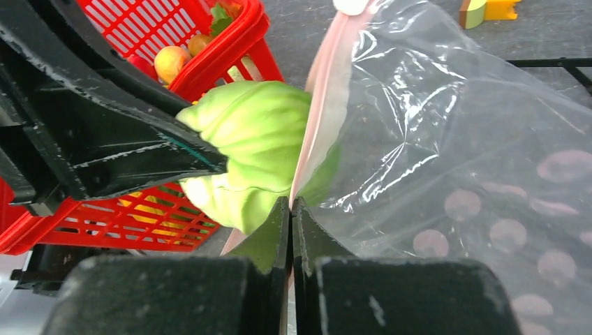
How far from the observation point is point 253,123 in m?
0.15

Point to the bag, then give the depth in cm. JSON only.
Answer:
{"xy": [454, 133], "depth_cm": 36.0}

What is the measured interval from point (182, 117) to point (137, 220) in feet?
0.78

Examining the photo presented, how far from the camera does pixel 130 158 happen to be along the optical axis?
171mm

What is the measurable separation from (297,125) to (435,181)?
0.26 m

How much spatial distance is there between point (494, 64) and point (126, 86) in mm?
422

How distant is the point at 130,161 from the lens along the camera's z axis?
0.17 metres

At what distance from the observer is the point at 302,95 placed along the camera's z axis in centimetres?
16.5

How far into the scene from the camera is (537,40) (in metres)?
0.38

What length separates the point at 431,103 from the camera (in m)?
0.36

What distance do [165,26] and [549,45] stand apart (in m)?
0.64

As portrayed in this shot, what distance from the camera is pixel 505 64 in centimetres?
37.9

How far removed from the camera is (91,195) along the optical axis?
16.5 centimetres

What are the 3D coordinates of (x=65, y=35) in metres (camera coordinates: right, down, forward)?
(-0.108, -0.063, 0.141)

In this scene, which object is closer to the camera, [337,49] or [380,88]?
[337,49]

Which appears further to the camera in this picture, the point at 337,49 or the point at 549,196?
the point at 549,196

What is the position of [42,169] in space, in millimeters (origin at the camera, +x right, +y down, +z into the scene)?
(-126, 1, 149)

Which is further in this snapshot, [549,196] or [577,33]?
[577,33]

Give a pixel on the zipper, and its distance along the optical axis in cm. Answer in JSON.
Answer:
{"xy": [315, 112], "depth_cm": 13.9}
